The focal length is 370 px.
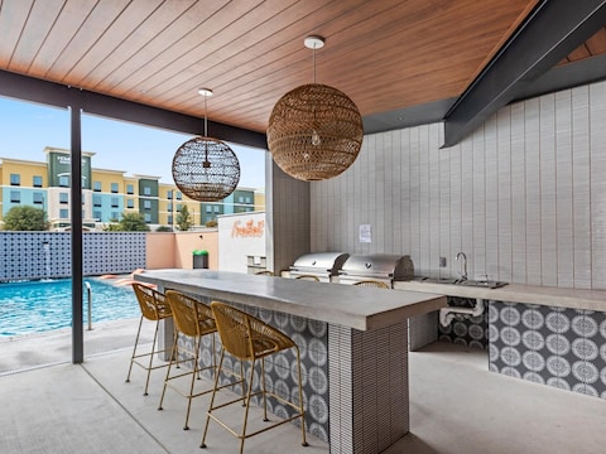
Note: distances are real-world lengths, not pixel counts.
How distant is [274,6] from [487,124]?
268cm

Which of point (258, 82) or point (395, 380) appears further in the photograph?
point (258, 82)

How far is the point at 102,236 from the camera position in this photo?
40.7 ft

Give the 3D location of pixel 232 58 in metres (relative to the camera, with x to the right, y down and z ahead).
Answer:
(-0.53, -1.27, 2.78)

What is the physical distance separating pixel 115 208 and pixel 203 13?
2171 cm

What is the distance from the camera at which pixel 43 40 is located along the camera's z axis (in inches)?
101

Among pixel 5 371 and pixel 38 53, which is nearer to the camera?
pixel 38 53

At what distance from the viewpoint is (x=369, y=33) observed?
7.72ft

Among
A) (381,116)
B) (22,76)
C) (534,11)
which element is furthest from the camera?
(381,116)

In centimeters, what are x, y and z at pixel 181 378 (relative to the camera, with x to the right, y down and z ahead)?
(-105, 132, 320)

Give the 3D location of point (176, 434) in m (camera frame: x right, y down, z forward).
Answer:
(-0.79, 1.30, 2.30)

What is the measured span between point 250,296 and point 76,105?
105 inches

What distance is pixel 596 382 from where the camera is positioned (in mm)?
2652

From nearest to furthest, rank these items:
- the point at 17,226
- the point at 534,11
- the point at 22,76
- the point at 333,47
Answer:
1. the point at 534,11
2. the point at 333,47
3. the point at 22,76
4. the point at 17,226

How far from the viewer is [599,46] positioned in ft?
7.90

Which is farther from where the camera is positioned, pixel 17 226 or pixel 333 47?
pixel 17 226

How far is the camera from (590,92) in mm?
3073

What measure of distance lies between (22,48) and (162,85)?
3.27 feet

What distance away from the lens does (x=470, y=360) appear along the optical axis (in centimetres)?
355

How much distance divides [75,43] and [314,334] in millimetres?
2579

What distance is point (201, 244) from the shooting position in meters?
12.4

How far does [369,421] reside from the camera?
199cm

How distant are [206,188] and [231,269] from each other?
5912 mm
